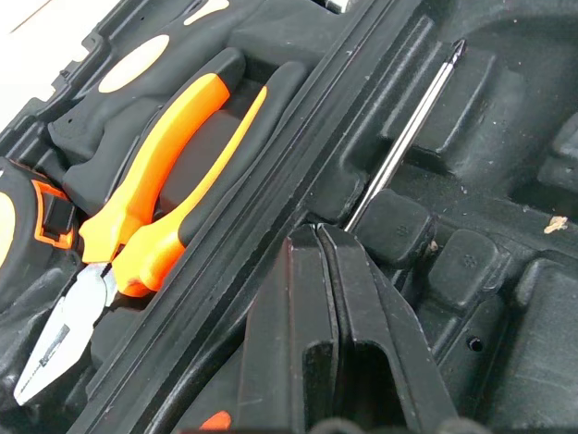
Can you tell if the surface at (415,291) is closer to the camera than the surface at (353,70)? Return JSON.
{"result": true}
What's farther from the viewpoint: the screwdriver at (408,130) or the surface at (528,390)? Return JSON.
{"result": "screwdriver at (408,130)"}
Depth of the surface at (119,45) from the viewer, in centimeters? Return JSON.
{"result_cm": 18.2}
